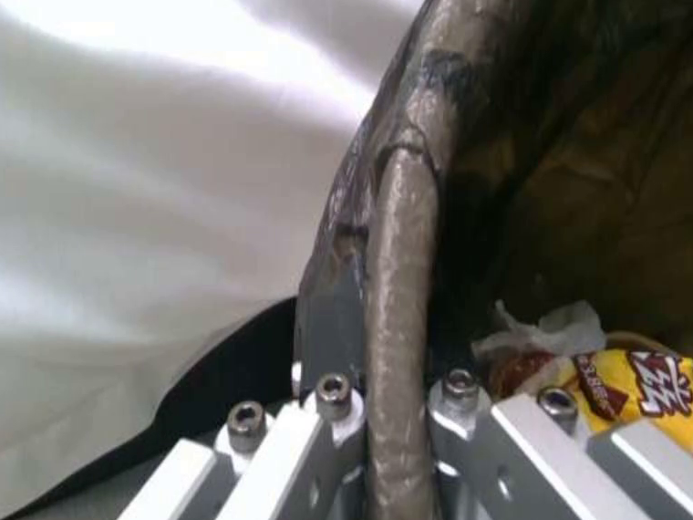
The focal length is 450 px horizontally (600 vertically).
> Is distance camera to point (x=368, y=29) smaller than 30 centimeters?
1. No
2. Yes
2
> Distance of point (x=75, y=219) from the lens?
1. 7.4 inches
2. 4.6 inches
1
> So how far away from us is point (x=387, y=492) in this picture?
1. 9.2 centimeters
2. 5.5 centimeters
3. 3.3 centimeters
1
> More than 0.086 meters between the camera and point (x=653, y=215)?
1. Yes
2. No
1
